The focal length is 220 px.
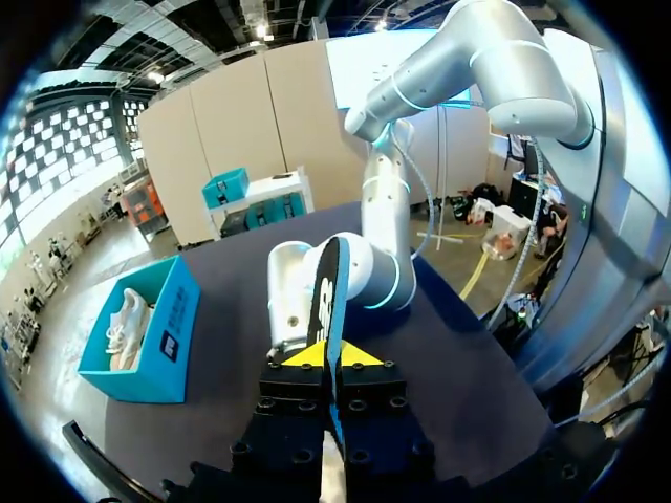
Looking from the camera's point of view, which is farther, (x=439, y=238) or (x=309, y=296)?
(x=439, y=238)

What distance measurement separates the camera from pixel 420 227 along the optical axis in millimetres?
2124

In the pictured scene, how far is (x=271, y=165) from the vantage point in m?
1.860

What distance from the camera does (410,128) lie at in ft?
1.500

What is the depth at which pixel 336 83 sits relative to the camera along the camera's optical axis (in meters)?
1.342

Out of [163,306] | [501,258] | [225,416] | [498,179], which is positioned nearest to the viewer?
[225,416]

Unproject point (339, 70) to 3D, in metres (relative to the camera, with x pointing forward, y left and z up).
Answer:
(1.251, -0.041, 1.420)

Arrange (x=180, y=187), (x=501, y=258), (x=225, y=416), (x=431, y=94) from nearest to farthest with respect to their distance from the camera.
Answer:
(x=431, y=94)
(x=225, y=416)
(x=501, y=258)
(x=180, y=187)

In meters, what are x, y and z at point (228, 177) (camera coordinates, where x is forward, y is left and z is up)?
(1.571, 0.856, 0.641)

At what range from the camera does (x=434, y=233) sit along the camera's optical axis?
6.599ft

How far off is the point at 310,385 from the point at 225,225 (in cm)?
178.5

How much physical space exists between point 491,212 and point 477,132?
3.051 ft

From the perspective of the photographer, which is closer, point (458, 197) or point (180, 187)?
point (180, 187)

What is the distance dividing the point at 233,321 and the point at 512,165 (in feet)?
9.458

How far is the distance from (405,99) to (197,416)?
704 millimetres

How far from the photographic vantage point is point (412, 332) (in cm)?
40.2

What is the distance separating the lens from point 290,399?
7.2cm

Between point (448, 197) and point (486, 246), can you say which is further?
point (448, 197)

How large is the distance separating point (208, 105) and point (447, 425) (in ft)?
7.951

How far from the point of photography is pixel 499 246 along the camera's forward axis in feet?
4.995

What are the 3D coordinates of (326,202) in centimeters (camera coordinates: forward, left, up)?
(212.3, 7.0, 52.7)

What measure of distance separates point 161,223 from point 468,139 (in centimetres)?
485.1

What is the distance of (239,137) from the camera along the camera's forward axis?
1670mm
